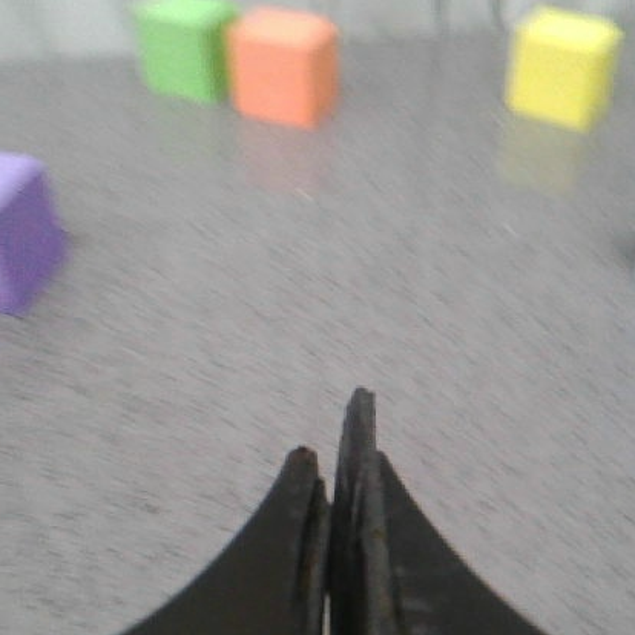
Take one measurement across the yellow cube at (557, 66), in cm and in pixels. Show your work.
True size ≈ 7.9 cm
Edge pixels: (512, 58), (610, 77)
Apparent size = sqrt((610 - 512)^2 + (77 - 58)^2) = 100 px
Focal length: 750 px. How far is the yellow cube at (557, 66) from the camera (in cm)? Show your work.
Distance from the camera = focal length * true size / apparent size = 750 * 7.9 / 100 = 59.2 cm
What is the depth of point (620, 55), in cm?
71.5
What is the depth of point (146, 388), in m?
0.361
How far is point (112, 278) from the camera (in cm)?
42.9
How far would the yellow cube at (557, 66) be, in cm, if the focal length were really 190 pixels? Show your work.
Distance from the camera = focal length * true size / apparent size = 190 * 7.9 / 100 = 15.0 cm
